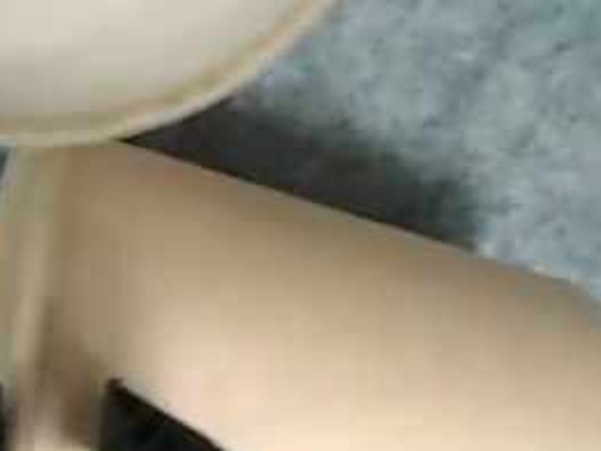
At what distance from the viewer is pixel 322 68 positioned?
17.3 cm

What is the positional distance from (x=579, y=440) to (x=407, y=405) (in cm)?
3.1

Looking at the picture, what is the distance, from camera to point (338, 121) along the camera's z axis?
177 millimetres

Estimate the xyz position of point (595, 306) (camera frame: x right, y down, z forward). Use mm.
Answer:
(48, 14, 186)

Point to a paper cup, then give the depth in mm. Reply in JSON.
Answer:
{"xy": [359, 401], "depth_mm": 150}

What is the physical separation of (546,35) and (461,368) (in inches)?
2.31

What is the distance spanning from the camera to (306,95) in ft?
0.572

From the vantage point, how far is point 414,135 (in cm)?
18.1

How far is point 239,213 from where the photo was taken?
5.93 inches

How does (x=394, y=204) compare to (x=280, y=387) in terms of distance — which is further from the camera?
(x=394, y=204)

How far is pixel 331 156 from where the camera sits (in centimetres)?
17.9

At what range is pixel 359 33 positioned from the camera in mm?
173

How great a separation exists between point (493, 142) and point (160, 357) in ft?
0.253

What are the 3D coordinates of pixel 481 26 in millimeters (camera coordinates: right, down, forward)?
(29, -32, 178)

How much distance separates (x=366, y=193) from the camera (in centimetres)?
18.4
